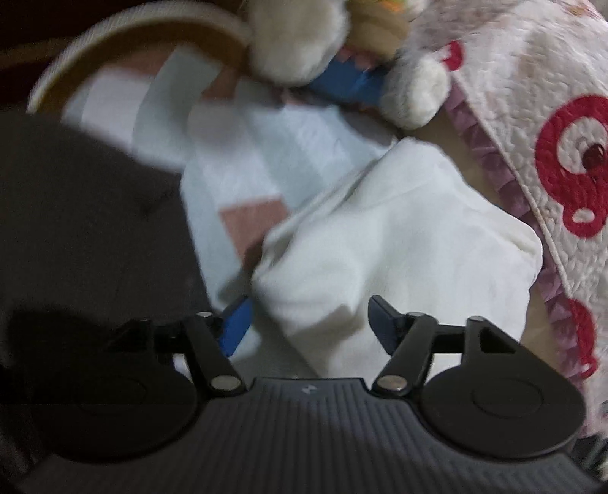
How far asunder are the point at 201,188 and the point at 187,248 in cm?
6.1

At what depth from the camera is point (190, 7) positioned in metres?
0.143

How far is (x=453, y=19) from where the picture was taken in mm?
371

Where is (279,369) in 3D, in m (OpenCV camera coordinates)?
(-0.021, 0.095, 0.188)

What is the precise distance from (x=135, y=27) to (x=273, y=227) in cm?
20.0

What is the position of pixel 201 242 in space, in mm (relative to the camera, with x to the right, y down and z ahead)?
(-79, 5, 204)

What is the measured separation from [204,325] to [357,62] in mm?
379

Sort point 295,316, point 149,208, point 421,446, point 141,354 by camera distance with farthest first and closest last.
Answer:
point 149,208 → point 295,316 → point 141,354 → point 421,446

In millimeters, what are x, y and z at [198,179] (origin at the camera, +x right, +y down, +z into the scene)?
(-93, -49, 228)

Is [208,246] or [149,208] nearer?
[149,208]

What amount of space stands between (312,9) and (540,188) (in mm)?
424

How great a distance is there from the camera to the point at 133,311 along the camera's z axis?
0.428 ft

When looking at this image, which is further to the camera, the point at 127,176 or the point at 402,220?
the point at 402,220

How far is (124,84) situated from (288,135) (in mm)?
202

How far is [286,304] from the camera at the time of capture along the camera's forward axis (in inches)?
5.63

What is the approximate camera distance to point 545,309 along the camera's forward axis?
0.360 metres

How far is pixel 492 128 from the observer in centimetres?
38.7

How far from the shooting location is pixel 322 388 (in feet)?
0.201

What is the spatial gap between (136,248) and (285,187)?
16.0 centimetres

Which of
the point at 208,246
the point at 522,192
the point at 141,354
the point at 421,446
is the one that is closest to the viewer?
the point at 421,446

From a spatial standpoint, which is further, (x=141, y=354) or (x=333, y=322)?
(x=333, y=322)

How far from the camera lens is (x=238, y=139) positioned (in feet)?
0.906

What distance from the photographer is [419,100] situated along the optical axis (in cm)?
33.5
